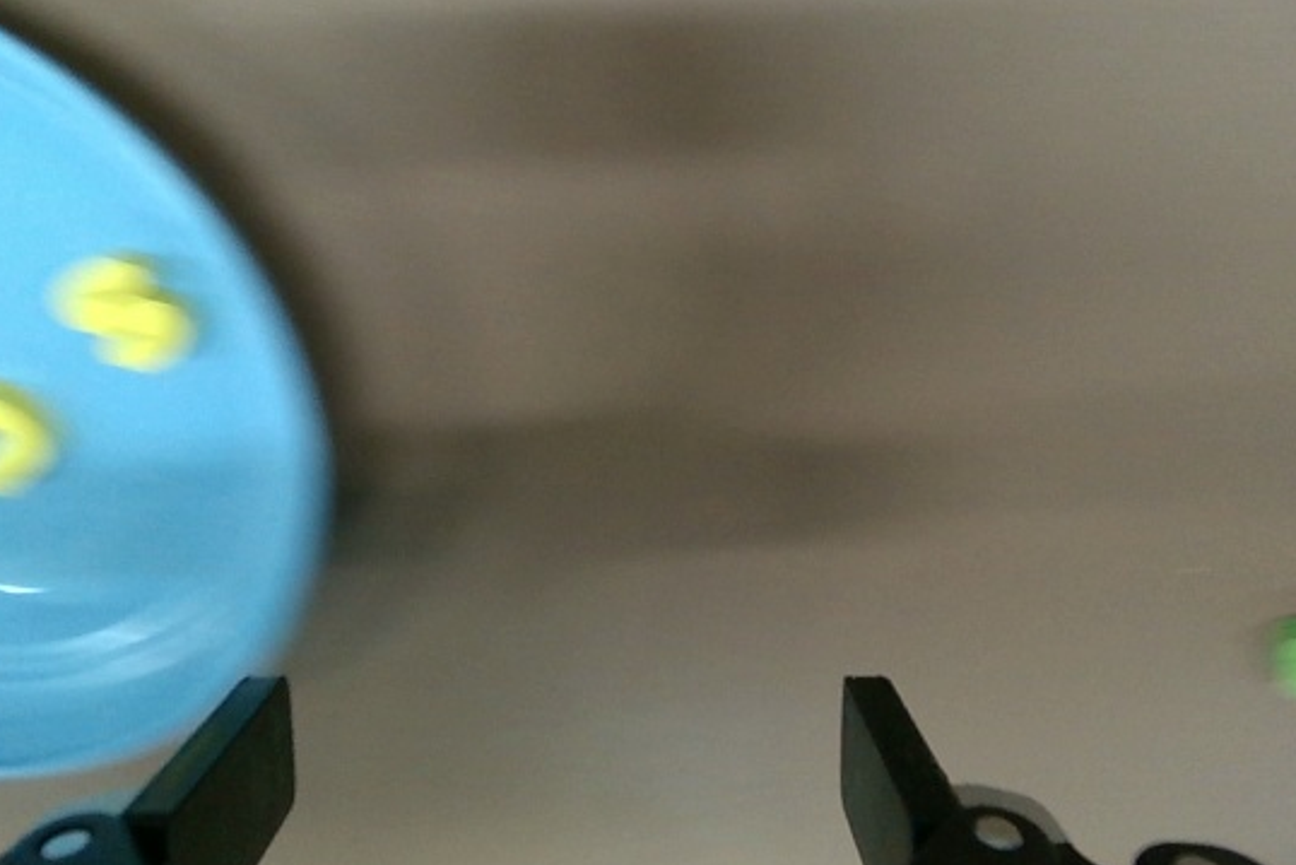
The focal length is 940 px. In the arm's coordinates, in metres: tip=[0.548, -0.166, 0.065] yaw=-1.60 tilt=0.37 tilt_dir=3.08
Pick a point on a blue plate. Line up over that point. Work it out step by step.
Blue plate: at (68, 622)
Where the gripper would land: (587, 470)
Offset right in the image ≈ -0.134 m
Offset up in the image ≈ -0.036 m
Image right, in the arm's axes = (cos(yaw), sin(yaw)) = (cos(-1.60), sin(-1.60)) = (-0.029, -1.000)
Image up, in the arm's axes = (-sin(yaw), cos(yaw)) = (1.000, -0.029)
Move = offset right × image right + offset up × image up = -0.134 × (-0.029, -1.000) + (-0.036) × (1.000, -0.029) = (-0.032, 0.135) m
Target = tip + move = (0.548, -0.166) + (-0.032, 0.135) = (0.516, -0.031) m
Length of the move = √((-0.032)² + 0.135²) = 0.139 m
Lined up before the move (within 0.02 m)? 0.139 ≥ 0.02, so no
